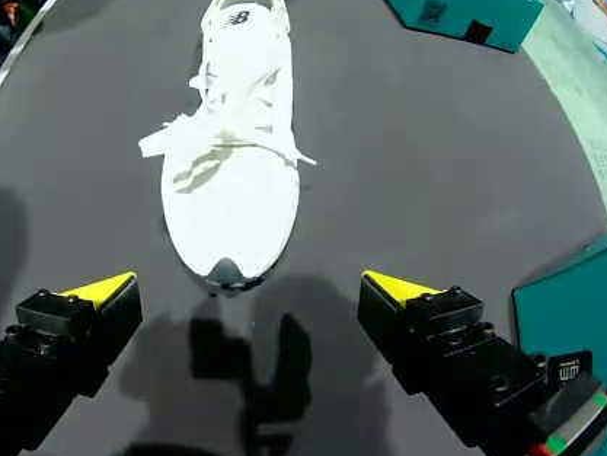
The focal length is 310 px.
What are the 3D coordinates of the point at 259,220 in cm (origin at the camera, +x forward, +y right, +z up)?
(19.0, -2.7, 0.4)

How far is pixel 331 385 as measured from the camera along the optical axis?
0.713ft

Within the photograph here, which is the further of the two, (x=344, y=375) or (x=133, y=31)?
(x=133, y=31)

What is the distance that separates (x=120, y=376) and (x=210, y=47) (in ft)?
0.86

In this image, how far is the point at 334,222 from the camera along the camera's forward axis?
262 millimetres

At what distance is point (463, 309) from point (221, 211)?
0.488ft

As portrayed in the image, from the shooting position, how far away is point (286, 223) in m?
0.20

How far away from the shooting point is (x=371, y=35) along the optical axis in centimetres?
36.7

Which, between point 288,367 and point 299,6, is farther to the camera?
point 299,6

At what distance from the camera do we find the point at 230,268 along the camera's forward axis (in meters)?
0.18

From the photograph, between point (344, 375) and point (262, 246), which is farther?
point (344, 375)

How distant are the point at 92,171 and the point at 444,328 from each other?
0.29 meters

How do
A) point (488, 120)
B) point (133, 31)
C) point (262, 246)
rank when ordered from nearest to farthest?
point (262, 246) → point (133, 31) → point (488, 120)

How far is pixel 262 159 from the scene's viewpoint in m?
0.19

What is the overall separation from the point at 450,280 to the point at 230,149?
0.22 m

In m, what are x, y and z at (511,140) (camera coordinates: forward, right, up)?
(0.347, 0.296, 0.100)

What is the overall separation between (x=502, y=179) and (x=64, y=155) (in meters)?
0.49

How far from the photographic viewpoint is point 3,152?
0.22 m

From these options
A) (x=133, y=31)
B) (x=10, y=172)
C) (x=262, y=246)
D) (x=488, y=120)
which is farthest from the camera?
(x=488, y=120)

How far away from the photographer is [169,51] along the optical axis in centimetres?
29.7

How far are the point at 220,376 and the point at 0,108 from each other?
41.3cm

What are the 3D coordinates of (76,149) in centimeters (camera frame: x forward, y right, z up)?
(23.7, -22.2, 6.9)

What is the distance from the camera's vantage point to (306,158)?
0.27 metres
